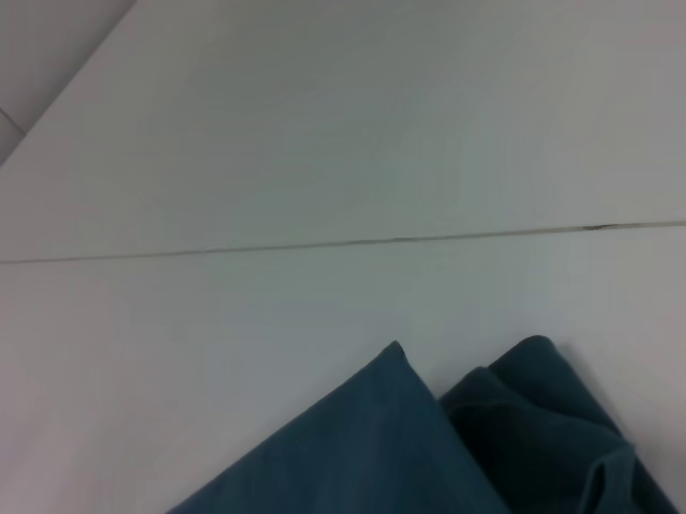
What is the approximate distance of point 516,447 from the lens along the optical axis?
25.6 cm

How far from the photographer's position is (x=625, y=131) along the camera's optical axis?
1.192 ft

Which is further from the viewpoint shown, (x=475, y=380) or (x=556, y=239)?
(x=556, y=239)

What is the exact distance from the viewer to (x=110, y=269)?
51.8 cm

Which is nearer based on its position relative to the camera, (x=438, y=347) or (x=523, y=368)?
(x=523, y=368)

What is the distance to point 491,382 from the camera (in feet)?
0.914

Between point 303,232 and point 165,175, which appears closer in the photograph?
point 303,232

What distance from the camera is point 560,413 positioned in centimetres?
26.2

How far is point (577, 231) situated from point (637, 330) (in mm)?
67

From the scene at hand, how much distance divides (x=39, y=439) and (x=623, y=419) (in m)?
0.348

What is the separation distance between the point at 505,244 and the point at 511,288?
0.031m

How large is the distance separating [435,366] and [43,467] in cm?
25.3

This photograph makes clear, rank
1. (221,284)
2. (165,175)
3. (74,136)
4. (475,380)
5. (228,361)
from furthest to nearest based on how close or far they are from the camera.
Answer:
(74,136) > (165,175) > (221,284) > (228,361) > (475,380)

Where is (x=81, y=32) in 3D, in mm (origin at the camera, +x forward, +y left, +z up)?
(935, 380, 325)

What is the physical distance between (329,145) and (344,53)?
0.426 feet

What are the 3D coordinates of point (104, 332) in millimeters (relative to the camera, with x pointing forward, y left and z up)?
(464, 173, -51)

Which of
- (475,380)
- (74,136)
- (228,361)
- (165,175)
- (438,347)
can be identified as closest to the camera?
(475,380)

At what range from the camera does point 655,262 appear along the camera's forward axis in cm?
30.1

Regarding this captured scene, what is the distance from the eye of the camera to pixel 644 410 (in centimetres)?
26.0

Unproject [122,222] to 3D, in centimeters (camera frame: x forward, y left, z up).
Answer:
(56.0, 19.4, 3.3)

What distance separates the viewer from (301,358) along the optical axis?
360 millimetres

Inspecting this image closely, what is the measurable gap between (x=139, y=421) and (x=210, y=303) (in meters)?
0.086

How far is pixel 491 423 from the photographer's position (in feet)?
0.871
